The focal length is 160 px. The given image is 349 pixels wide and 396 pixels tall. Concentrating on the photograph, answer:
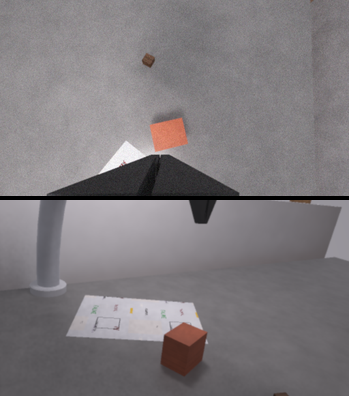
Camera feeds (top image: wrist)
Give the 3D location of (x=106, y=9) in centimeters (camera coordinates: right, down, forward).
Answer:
(-18.3, -23.6, 44.1)

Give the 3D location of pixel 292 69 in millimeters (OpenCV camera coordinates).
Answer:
(331, -80, 453)

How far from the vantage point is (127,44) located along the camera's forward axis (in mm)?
425

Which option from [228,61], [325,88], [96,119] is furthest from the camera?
[325,88]

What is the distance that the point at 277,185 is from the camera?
383 mm

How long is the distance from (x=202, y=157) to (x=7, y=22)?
581 millimetres

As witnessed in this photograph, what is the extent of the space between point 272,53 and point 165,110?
342 millimetres

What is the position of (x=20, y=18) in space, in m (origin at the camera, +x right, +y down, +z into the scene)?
(-0.388, -0.200, 0.415)

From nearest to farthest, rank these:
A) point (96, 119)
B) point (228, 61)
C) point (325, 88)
point (96, 119), point (228, 61), point (325, 88)

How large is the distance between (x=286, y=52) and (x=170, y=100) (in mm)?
362

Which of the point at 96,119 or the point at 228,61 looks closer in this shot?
the point at 96,119

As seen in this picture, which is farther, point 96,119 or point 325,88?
point 325,88

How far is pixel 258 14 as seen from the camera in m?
0.482

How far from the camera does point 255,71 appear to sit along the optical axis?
1.449ft

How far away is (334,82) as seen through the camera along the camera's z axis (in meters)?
0.519

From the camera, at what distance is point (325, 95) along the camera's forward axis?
54.1 centimetres

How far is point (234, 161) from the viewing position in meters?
0.386

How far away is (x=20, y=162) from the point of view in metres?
0.347

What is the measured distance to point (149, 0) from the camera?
1.505 ft

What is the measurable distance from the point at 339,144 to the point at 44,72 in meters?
0.826

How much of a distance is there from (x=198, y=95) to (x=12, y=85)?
0.436 meters

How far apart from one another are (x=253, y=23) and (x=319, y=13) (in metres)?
0.377
